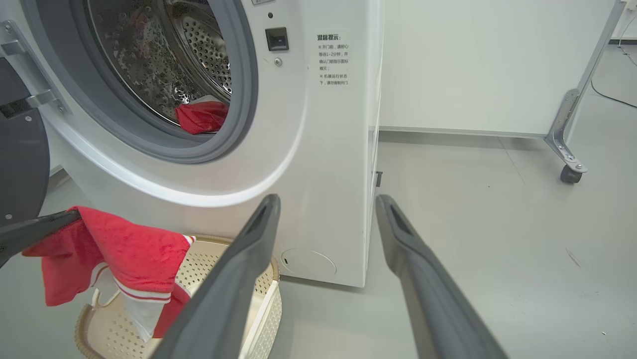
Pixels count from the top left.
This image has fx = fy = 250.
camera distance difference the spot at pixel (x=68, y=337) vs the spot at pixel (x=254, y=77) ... 17.5 centimetres
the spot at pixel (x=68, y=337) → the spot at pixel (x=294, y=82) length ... 63.4 centimetres
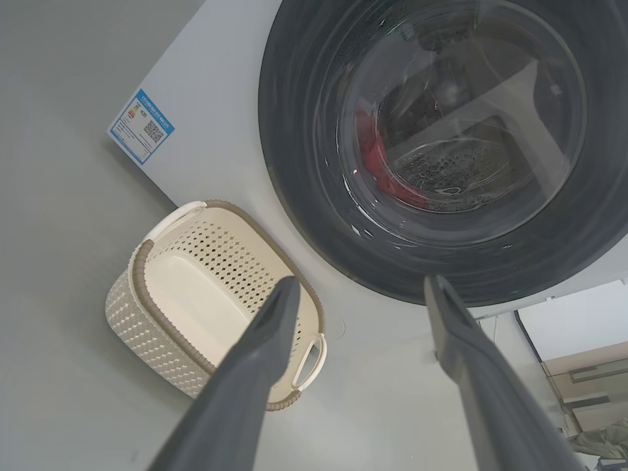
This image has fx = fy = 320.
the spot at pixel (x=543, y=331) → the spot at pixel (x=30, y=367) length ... 331.6 centimetres
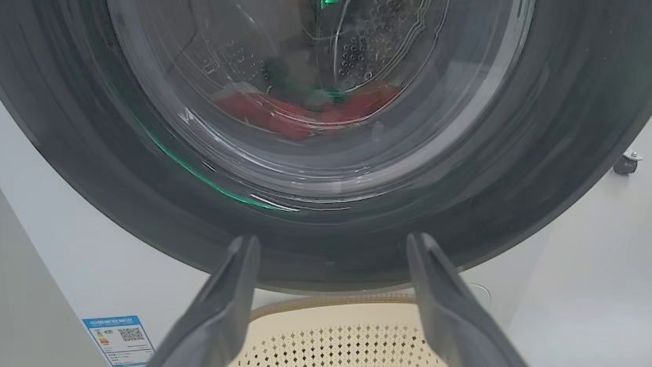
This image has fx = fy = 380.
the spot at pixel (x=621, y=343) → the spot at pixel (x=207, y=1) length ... 67.3 centimetres
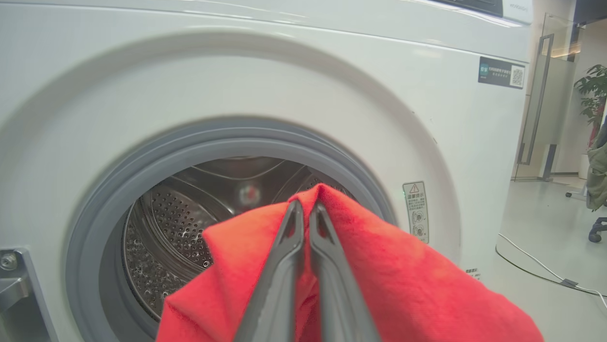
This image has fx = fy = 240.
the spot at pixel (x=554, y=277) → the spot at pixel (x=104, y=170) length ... 153.4 centimetres
